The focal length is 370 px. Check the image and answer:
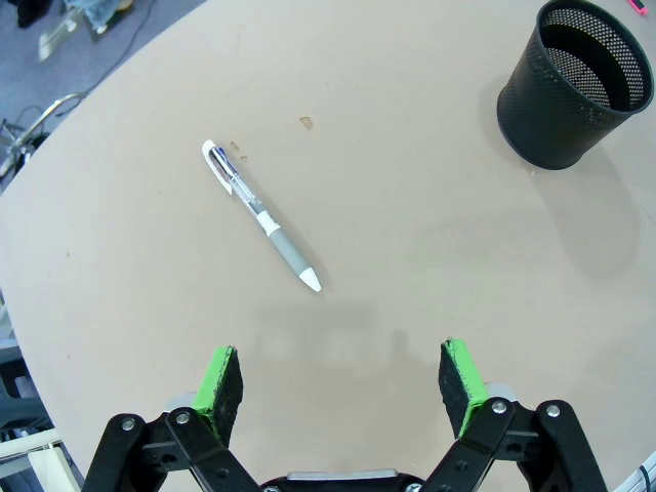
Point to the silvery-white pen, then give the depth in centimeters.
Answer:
(261, 217), 25.1 centimeters

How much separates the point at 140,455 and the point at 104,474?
0.016 metres

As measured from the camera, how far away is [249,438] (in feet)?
0.797

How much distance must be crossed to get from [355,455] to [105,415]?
0.215m

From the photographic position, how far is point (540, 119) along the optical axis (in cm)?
19.4

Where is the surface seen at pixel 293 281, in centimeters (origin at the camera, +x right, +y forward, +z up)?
(-2.3, 25.2, -2.0)

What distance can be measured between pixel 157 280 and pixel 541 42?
11.80 inches

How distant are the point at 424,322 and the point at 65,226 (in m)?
0.323

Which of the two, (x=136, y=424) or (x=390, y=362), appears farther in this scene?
(x=390, y=362)

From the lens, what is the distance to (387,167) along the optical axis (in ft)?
0.826

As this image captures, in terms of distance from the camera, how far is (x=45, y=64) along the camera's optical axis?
4.898 feet

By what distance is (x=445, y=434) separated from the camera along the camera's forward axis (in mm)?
225

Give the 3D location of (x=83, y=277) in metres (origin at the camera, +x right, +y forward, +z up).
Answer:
(-0.215, 0.278, -0.023)

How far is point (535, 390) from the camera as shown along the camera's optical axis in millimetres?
219

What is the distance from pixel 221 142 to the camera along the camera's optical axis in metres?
0.273

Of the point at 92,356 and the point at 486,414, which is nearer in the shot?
the point at 486,414

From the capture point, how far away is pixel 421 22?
26.2cm
